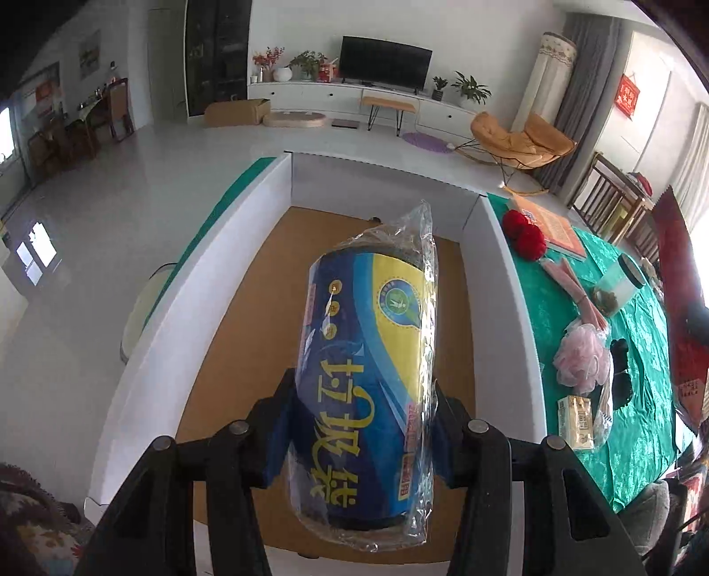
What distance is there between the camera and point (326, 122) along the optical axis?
2.16m

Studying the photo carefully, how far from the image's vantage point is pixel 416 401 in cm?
9.0

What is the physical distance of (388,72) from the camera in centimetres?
191.4

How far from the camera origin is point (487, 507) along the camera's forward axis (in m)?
0.05

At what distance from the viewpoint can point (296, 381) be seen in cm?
10.1

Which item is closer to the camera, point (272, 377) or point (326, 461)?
point (326, 461)

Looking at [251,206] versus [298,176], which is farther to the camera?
[298,176]

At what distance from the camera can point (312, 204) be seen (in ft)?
1.34

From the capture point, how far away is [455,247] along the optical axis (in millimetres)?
407

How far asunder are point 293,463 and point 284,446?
1.3 cm

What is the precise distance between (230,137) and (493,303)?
2487 millimetres

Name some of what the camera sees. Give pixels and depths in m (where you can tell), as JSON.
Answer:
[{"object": "jar", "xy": [621, 284]}, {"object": "white-walled box", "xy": [501, 275], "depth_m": 0.262}, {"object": "small carton", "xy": [576, 419], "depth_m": 0.243}]

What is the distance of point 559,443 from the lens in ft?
0.20

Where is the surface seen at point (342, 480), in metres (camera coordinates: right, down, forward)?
(-0.006, 0.061, 0.080)

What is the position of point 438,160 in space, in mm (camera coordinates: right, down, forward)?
(652, -1175, 1932)

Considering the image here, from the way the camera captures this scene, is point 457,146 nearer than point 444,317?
No

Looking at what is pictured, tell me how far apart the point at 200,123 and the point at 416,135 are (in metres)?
2.27

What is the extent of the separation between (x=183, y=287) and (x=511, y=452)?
0.773 feet
